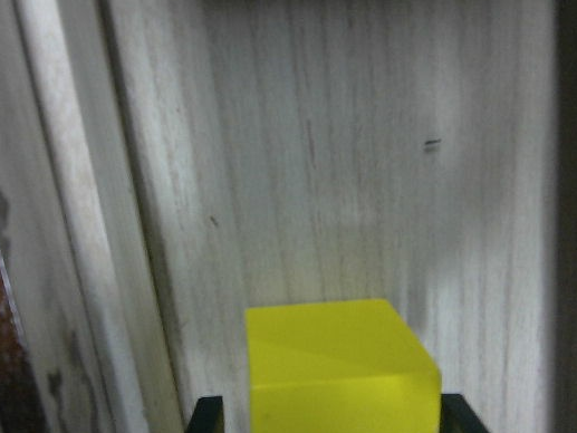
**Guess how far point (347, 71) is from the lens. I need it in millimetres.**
Point (347, 71) sits about 160 mm away.

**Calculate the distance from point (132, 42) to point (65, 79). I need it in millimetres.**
About 41 mm apart.

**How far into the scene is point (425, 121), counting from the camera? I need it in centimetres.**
Estimated at 16.6 cm.

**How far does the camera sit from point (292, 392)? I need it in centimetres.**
13.0 cm.

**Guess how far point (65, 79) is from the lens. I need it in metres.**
Approximately 0.115 m.

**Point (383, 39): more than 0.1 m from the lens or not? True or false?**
true

